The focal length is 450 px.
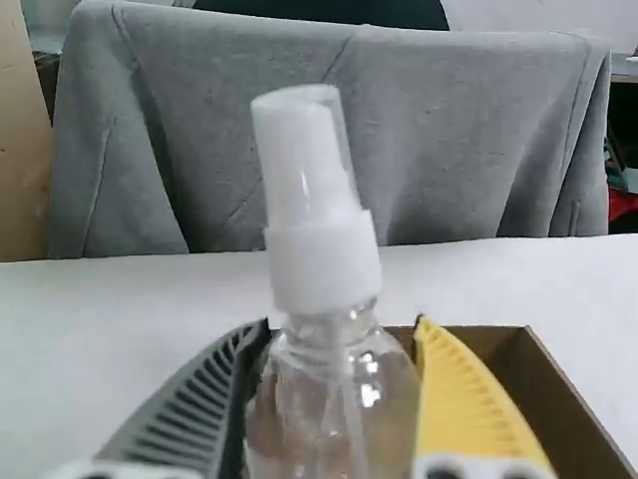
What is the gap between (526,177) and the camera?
0.46 metres

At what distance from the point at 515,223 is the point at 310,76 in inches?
10.75

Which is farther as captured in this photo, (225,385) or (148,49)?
(148,49)

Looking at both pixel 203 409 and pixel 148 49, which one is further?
pixel 148 49

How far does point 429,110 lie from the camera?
40.1 centimetres

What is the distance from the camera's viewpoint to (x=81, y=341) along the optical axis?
1.024 feet

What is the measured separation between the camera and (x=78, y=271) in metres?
0.39

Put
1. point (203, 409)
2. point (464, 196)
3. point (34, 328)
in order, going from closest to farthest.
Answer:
1. point (203, 409)
2. point (34, 328)
3. point (464, 196)

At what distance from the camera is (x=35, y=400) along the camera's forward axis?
26.8 cm

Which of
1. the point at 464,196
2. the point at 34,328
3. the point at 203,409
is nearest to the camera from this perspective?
the point at 203,409

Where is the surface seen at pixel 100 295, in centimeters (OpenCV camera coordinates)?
(-17.4, 4.4, 35.7)

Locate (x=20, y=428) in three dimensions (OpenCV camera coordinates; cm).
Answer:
(-16.8, 10.5, 25.1)

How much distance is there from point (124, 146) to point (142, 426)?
344 mm

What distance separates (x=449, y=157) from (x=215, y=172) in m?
0.22

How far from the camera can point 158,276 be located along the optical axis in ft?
1.25

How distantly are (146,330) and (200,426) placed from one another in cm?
23.0

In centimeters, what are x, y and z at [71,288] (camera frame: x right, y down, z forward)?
(-20.2, 3.9, 36.5)

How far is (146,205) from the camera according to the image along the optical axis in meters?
0.42

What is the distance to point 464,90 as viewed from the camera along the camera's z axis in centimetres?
39.9

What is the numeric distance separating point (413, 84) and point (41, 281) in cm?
35.3

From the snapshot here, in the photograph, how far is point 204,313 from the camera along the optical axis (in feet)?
1.10

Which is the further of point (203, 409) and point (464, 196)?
point (464, 196)

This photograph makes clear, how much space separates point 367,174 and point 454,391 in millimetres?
310
